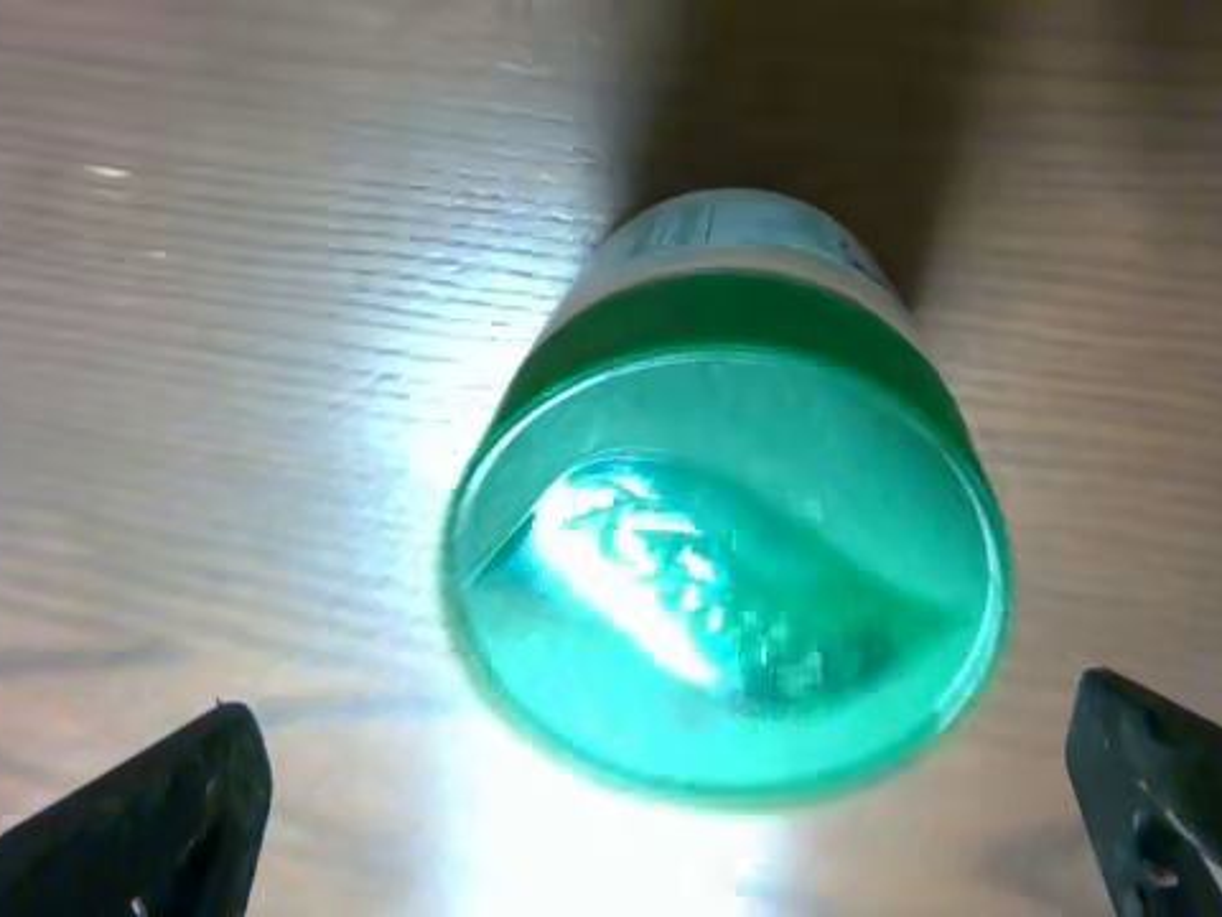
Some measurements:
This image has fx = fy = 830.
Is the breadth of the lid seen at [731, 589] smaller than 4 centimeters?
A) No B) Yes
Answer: A
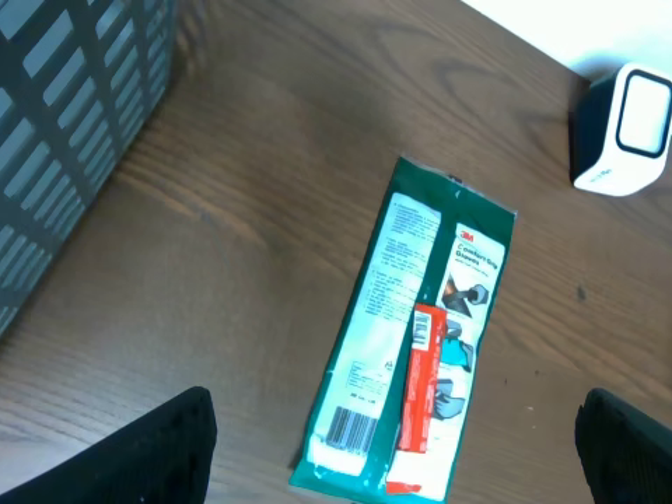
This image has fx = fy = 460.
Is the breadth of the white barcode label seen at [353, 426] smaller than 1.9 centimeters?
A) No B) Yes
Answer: A
